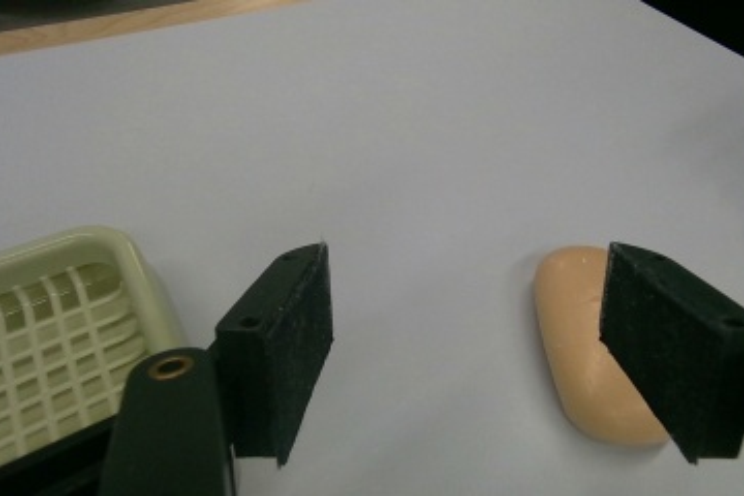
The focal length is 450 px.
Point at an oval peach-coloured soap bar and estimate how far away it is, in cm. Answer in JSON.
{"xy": [606, 408], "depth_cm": 17.0}
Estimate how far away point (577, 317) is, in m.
0.189
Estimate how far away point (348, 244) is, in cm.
22.7
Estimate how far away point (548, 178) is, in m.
0.275
